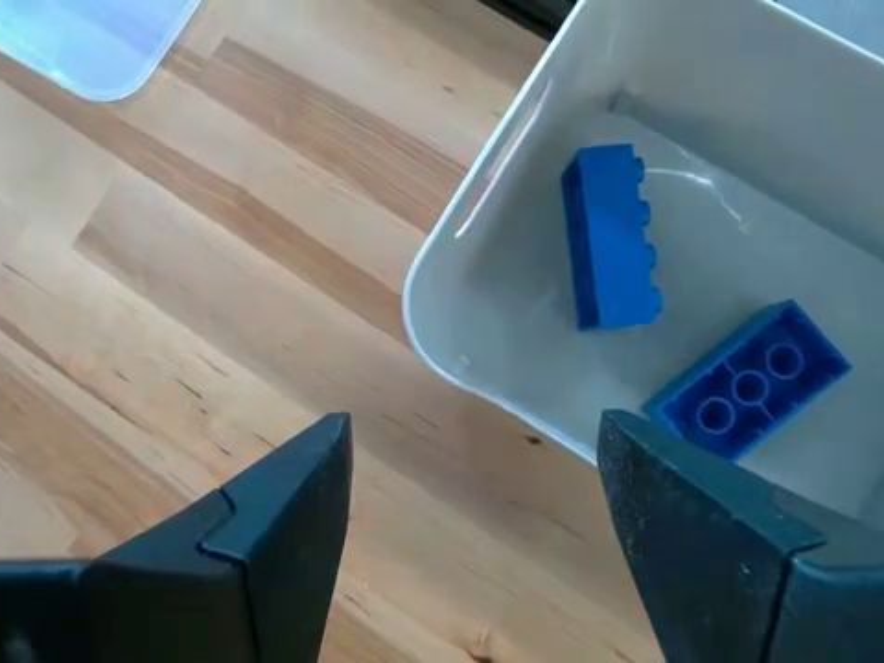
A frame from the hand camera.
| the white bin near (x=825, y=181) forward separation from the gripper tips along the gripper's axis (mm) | 130 |
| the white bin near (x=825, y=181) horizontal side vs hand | right |
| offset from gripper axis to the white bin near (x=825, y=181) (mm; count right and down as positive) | (137, -32) |
